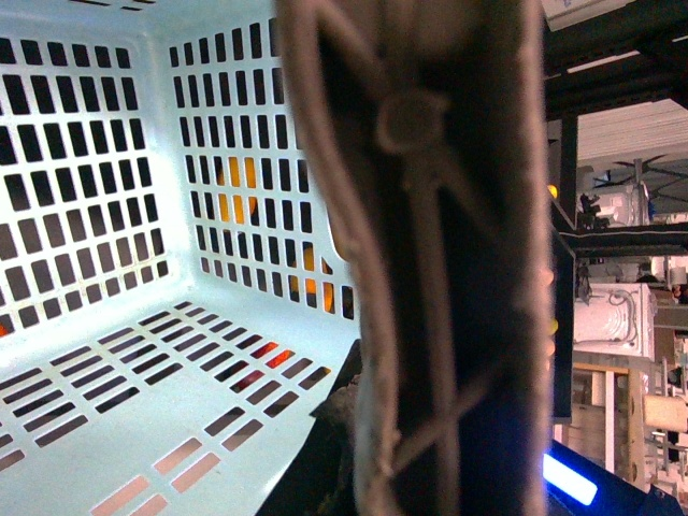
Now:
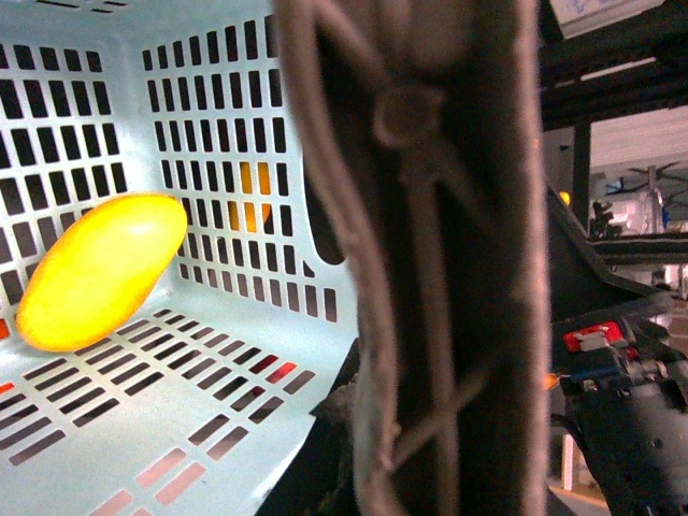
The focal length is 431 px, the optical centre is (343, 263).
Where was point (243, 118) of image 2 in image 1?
[231, 115]
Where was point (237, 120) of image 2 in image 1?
[225, 117]
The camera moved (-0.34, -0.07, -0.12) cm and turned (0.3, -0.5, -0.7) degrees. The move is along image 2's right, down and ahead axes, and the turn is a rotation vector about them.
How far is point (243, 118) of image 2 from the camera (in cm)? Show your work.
In image 1: (231, 115)
Lens distortion: small
Corrected for the turn = (231, 115) rotated by (-0.3, 0.5, 0.7) degrees = (237, 117)
Shift in x = 237 − 243 = -6 px, too small to triangulate
Depth ≈ 27.4 cm
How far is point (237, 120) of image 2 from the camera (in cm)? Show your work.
In image 1: (225, 117)
Lens distortion: small
Corrected for the turn = (225, 117) rotated by (-0.3, 0.5, 0.7) degrees = (231, 118)
Shift in x = 231 − 237 = -6 px, too small to triangulate
Depth ≈ 27.6 cm
